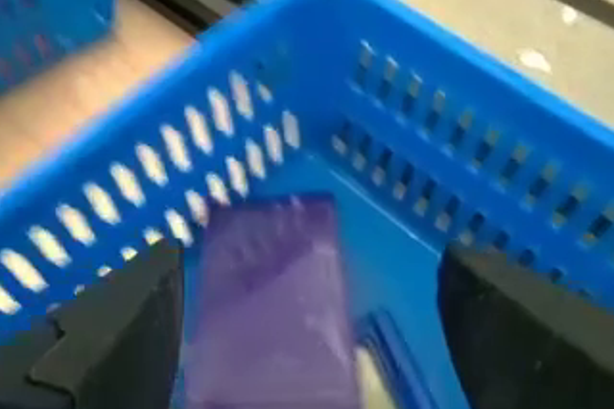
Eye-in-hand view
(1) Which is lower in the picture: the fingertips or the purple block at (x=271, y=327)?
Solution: the purple block at (x=271, y=327)
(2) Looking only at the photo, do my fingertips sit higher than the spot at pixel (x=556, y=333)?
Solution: yes
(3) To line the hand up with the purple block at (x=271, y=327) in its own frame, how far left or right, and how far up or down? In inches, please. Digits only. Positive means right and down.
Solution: -0.2, 0.9
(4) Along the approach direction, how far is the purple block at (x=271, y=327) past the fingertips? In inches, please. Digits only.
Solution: 0.5
